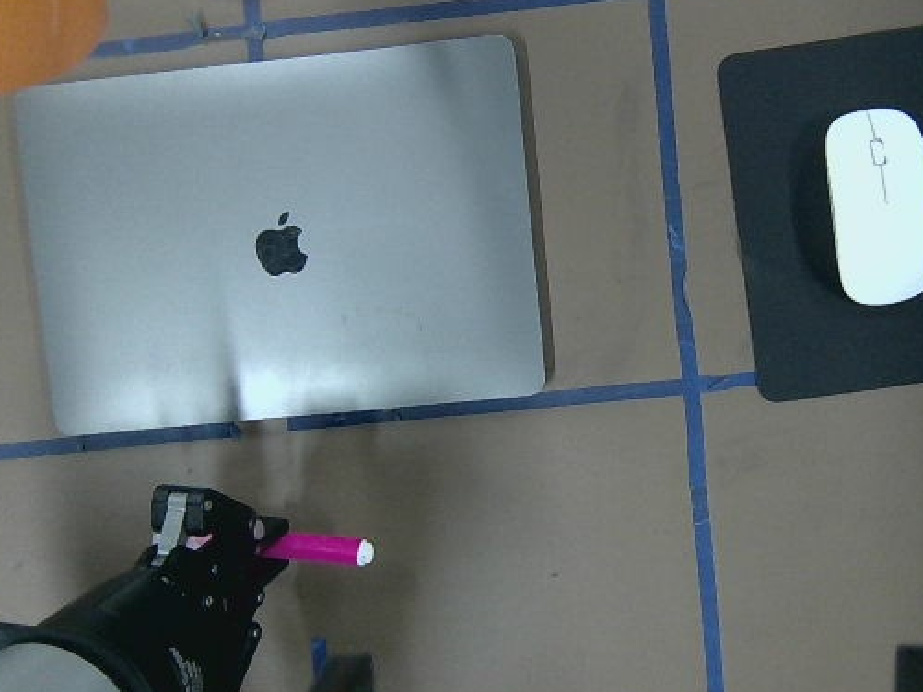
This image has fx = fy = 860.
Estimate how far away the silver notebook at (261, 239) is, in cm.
51.7
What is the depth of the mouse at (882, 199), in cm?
49.0
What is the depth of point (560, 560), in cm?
52.1
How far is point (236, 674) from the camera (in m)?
0.41
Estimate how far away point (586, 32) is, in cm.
50.1
